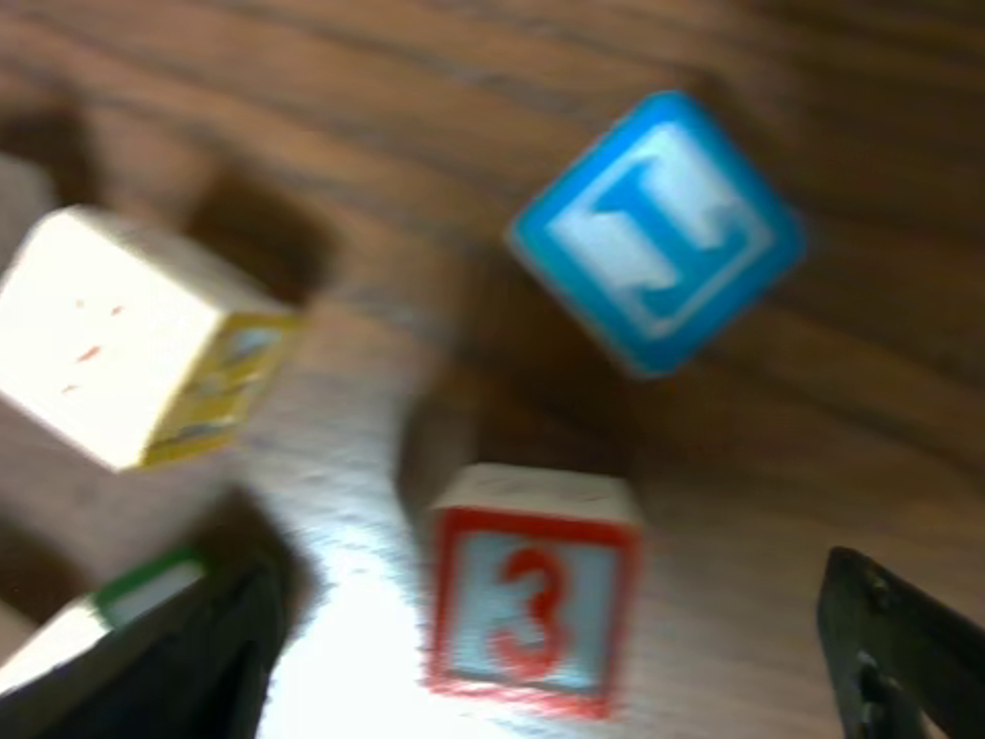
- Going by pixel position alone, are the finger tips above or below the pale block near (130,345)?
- below
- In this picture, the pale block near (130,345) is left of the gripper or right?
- left
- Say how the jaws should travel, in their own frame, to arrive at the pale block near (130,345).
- 0.059 m to the left, 0.034 m up, 0.017 m forward
